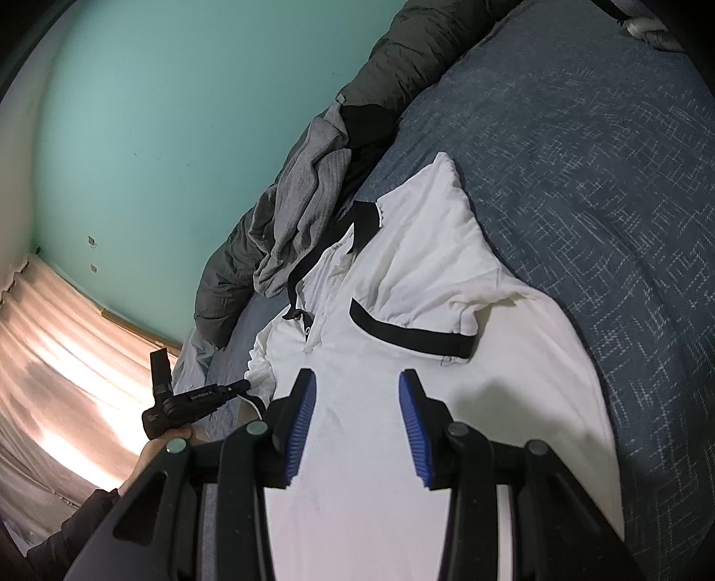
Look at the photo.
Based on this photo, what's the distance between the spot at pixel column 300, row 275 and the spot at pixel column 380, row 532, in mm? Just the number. 433
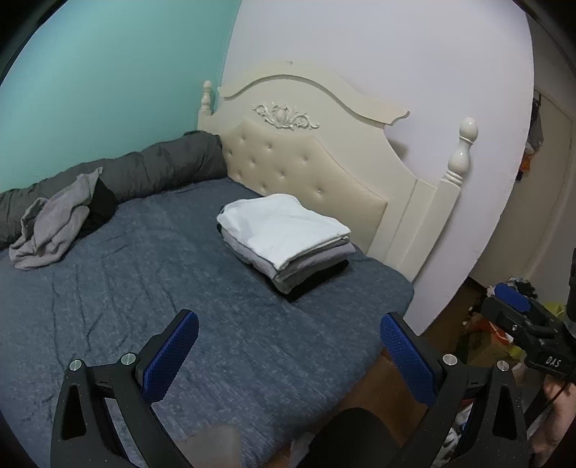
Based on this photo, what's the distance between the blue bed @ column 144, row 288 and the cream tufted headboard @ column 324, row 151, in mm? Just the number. 759
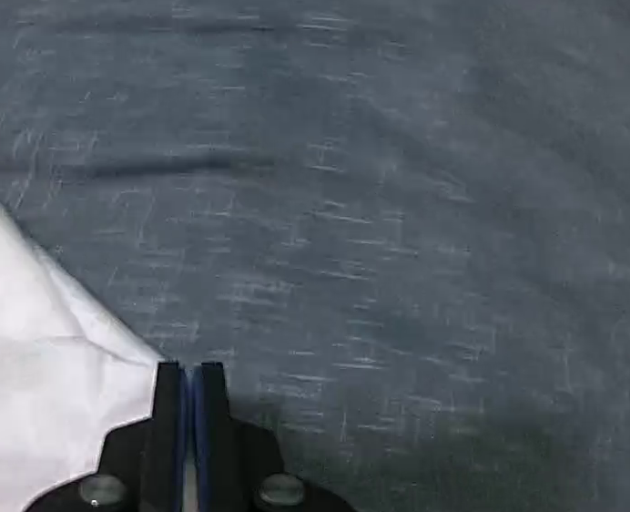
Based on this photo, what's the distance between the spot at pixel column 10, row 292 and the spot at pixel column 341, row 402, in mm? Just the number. 106
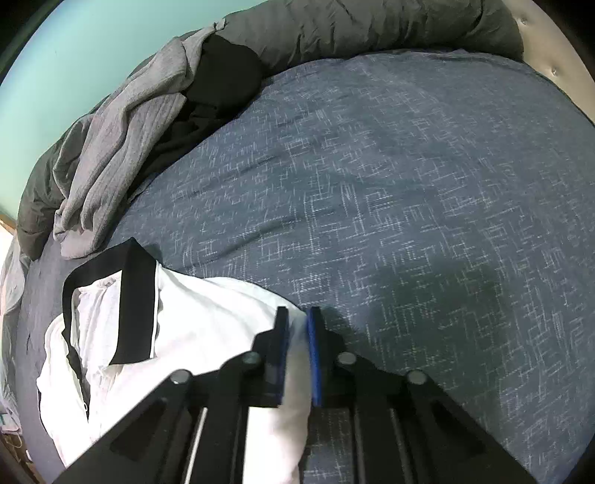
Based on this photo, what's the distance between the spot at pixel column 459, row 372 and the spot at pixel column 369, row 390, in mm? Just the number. 74
